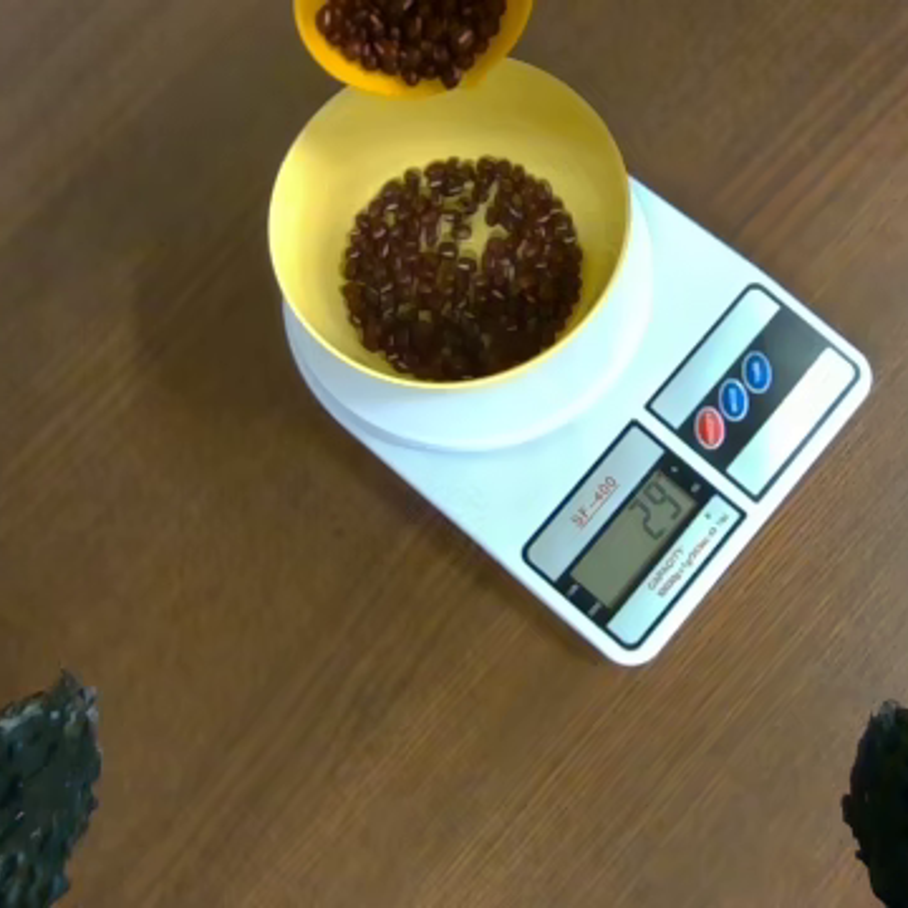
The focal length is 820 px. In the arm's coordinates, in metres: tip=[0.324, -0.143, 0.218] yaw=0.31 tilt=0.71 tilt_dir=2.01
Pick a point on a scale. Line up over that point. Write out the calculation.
Scale: pixel (614, 467)
Where the gripper would land: (547, 686)
Error right in the image ≈ 0.027 m
Error up in the image ≈ 0.081 m
Image right, in the arm's axes = (cos(yaw), sin(yaw)) = (cos(0.31), sin(0.31)) = (0.952, 0.305)
Image up, in the arm's axes = (-sin(yaw), cos(yaw)) = (-0.305, 0.952)
Move = error right × image right + error up × image up = 0.027 × (0.952, 0.305) + 0.081 × (-0.305, 0.952) = (0.001, 0.085) m
New position = tip + move = (0.324, -0.143) + (0.001, 0.085) = (0.325, -0.058) m
Length of the move = √(0.001² + 0.085²) = 0.085 m
Already lined up (within 0.02 m)? 0.085 ≥ 0.02, so no
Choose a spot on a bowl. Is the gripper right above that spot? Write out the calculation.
Bowl: pixel (523, 122)
Where the gripper would land: (547, 686)
Error right in the image ≈ -0.005 m
Error up in the image ≈ 0.198 m
Image right, in the arm's axes = (cos(yaw), sin(yaw)) = (cos(0.31), sin(0.31)) = (0.952, 0.305)
Image up, in the arm's axes = (-sin(yaw), cos(yaw)) = (-0.305, 0.952)
Move = error right × image right + error up × image up = -0.005 × (0.952, 0.305) + 0.198 × (-0.305, 0.952) = (-0.065, 0.187) m
New position = tip + move = (0.324, -0.143) + (-0.065, 0.187) = (0.259, 0.044) m
Length of the move = √((-0.065)² + 0.187²) = 0.198 m
Lined up (within 0.02 m)? 0.198 ≥ 0.02, so no
